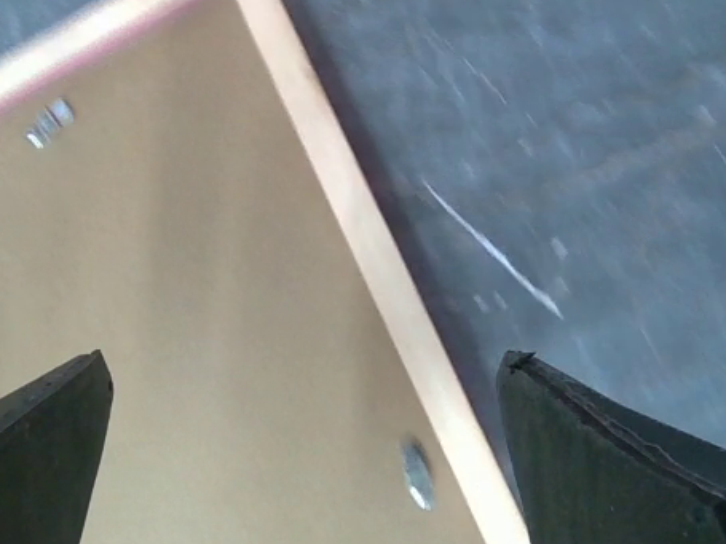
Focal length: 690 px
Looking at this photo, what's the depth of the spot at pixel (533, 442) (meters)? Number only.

0.128

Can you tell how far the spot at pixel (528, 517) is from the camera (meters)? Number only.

0.132

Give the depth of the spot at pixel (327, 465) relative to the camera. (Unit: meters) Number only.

0.262

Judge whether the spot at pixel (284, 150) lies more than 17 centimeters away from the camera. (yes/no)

Yes.

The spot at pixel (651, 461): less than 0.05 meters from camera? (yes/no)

No.

